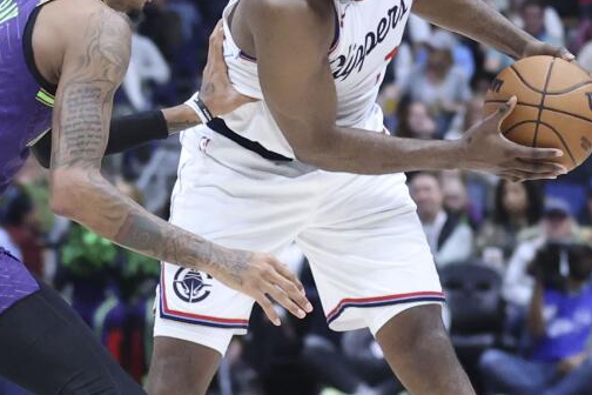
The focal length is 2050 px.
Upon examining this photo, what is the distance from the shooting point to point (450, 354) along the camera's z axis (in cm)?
529

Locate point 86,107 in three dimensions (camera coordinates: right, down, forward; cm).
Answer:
(-46, -20, 449)

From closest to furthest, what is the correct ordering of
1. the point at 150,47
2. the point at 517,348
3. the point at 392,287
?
the point at 392,287, the point at 517,348, the point at 150,47

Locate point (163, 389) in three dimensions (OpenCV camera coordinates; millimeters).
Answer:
(-347, 505, 5374)

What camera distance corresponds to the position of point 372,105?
5.51 m

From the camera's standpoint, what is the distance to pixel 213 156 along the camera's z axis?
5514 mm

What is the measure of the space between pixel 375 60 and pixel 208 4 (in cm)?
1151

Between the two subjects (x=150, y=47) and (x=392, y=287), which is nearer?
(x=392, y=287)

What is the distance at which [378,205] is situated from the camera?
215 inches

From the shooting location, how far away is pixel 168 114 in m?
5.33

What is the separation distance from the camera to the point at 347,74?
206 inches

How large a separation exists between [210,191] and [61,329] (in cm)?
99

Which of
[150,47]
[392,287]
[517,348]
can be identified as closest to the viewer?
[392,287]

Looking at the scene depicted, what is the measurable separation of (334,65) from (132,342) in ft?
26.3

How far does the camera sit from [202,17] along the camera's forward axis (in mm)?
16667

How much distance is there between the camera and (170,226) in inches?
177

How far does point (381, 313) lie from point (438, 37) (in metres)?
10.5

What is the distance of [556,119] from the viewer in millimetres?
5030

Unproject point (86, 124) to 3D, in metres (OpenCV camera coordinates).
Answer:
(-0.46, -0.16, 4.47)

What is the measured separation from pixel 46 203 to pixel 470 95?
3.35 metres

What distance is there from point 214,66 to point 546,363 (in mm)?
7884

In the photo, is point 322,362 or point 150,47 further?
point 150,47
